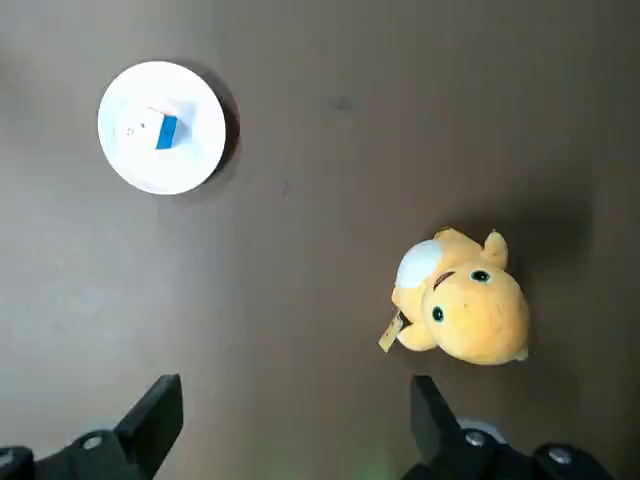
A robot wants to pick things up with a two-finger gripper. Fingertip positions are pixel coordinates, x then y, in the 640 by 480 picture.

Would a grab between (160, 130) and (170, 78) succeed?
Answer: No

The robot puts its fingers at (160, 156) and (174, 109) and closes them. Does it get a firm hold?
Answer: Yes

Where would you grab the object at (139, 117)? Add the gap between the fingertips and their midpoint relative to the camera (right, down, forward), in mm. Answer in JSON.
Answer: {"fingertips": [[152, 155], [160, 103]], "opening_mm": 73, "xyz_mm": [-234, -158, 546]}

